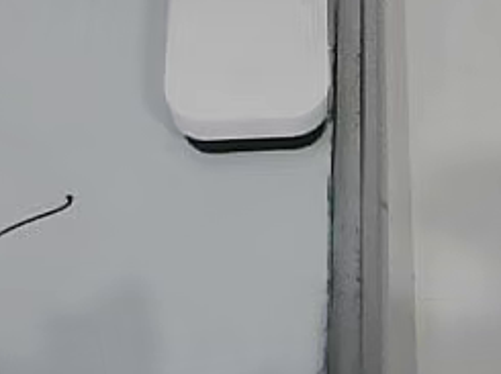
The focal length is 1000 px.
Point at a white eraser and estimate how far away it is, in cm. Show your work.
Location: (246, 17)
Edges: (170, 18), (326, 18)
Size in pixels = 326 - 170 = 156 px
Real size: about 5.8 cm
Depth = focal length * real size / size in pixels = 1000 * 5.8 / 156 = 37.2 cm
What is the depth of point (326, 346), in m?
0.322
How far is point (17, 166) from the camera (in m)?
0.374
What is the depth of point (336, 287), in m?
0.335
